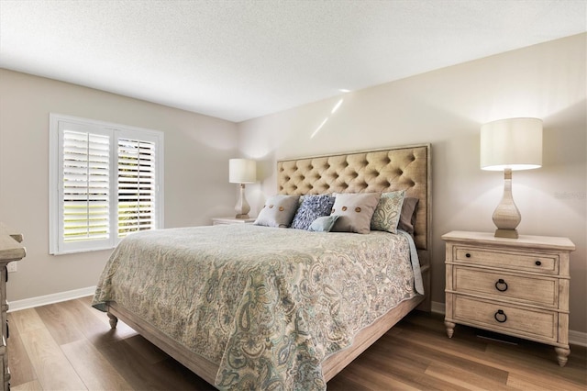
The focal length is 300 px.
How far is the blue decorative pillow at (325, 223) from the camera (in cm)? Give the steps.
Opposite edges: (308, 229), (338, 216)
Real size ≈ 28.9 cm
Apparent size = √((338 − 308)² + (229 − 216)²) = 33 px
Distance from the camera = focal length × real size / apparent size = 300 × 28.9 / 33 = 262.7 cm
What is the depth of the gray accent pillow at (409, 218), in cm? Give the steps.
Opposite edges: (414, 197), (409, 234)
Real size ≈ 34.3 cm
Apparent size = √((414 − 409)² + (234 − 197)²) = 37 px
Distance from the camera = focal length × real size / apparent size = 300 × 34.3 / 37 = 278.1 cm
